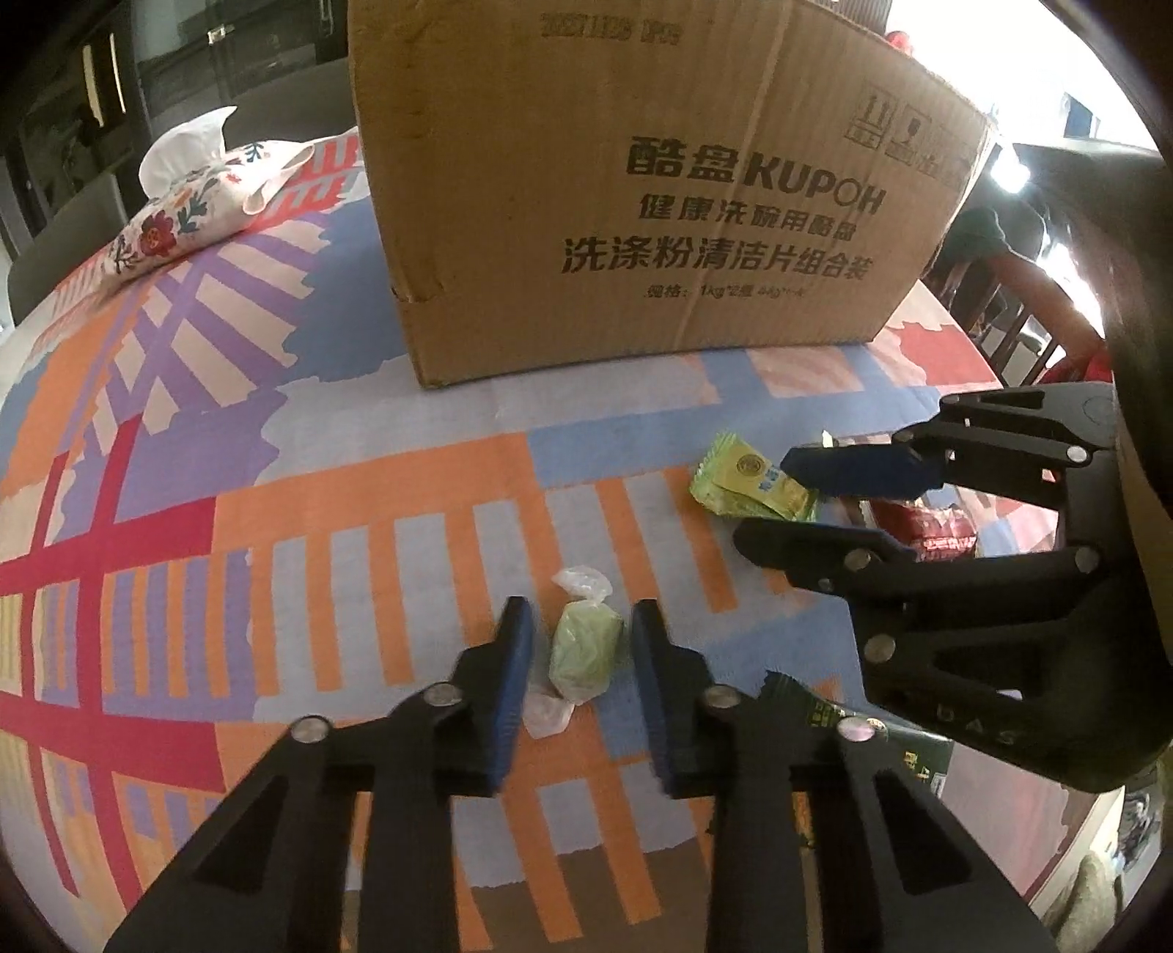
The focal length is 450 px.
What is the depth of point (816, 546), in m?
0.110
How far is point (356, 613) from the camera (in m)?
0.120
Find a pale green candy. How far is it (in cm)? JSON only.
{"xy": [588, 630], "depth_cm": 11.6}
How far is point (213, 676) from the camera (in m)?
0.103
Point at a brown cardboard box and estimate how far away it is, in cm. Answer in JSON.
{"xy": [592, 177], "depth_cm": 9.6}
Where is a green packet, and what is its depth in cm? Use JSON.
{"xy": [734, 481], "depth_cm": 14.1}
